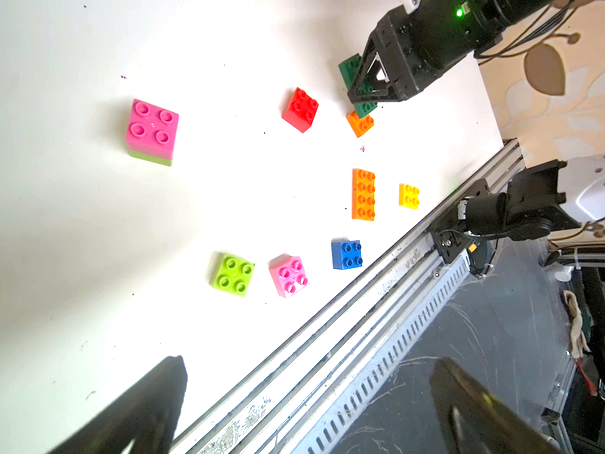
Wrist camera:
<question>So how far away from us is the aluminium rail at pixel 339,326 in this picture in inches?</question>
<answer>12.0</answer>
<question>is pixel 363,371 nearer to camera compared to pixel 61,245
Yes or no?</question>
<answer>No</answer>
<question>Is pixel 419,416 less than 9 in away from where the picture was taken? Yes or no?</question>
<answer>No</answer>
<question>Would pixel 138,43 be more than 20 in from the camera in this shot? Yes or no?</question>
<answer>No</answer>
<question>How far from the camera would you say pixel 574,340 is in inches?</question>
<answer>24.8</answer>
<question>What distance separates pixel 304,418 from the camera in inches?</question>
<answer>10.7</answer>
